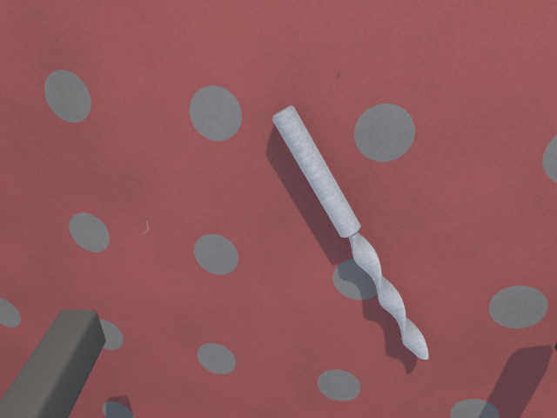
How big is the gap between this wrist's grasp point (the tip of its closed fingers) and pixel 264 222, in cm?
3.2

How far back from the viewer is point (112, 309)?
0.445 feet

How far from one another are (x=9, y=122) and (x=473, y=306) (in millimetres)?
135

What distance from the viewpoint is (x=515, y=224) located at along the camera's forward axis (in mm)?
95

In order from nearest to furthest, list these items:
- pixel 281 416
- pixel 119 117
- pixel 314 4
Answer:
pixel 314 4 → pixel 119 117 → pixel 281 416

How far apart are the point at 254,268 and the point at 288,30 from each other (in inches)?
2.48

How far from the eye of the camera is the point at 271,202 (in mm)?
106

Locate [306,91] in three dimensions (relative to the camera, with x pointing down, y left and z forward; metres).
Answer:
(-0.027, -0.006, 0.093)

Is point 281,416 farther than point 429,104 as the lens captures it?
Yes

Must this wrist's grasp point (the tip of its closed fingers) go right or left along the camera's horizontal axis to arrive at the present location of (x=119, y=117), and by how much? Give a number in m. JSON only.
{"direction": "left", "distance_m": 0.053}

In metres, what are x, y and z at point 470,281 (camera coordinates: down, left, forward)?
(0.019, -0.049, 0.104)

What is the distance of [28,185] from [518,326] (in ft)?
0.468

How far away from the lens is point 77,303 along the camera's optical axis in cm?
13.8

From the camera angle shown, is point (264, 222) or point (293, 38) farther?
point (264, 222)

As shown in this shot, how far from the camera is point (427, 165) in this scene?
94mm

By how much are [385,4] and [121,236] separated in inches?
3.68

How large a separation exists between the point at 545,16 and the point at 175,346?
13.3 centimetres

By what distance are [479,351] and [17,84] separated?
144mm

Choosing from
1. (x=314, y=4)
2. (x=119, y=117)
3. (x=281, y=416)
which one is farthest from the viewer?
(x=281, y=416)

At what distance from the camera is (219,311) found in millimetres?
126

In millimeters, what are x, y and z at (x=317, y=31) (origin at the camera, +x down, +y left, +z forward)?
(-38, -8, 87)

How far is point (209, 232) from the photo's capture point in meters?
0.115

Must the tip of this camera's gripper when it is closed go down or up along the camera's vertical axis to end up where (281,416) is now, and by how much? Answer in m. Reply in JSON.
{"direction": "down", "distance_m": 0.044}

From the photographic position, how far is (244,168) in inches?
4.10

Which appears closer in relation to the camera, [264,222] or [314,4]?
[314,4]

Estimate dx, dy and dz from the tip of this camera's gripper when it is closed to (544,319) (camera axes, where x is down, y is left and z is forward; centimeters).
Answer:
(0.0, -5.6, 0.8)

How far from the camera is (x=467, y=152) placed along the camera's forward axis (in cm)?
9.1
